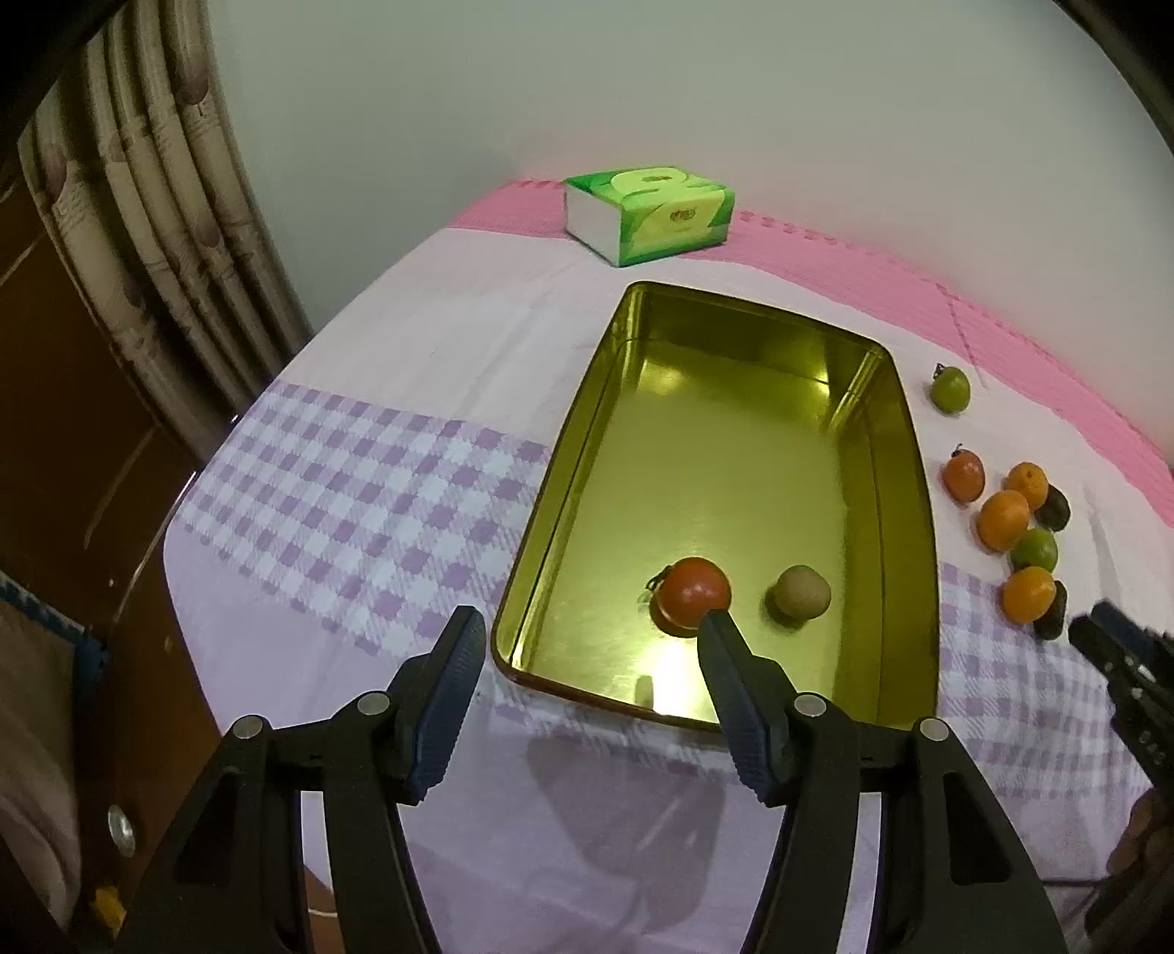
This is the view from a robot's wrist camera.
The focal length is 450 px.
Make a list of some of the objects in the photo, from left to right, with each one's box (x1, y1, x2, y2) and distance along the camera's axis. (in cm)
gold metal tray: [492, 283, 938, 728], 24.4 cm
green tissue pack: [563, 167, 734, 266], 30.7 cm
red tomato: [650, 556, 732, 635], 17.3 cm
green tomato: [930, 365, 971, 414], 25.0 cm
orange fruit: [942, 445, 985, 504], 21.1 cm

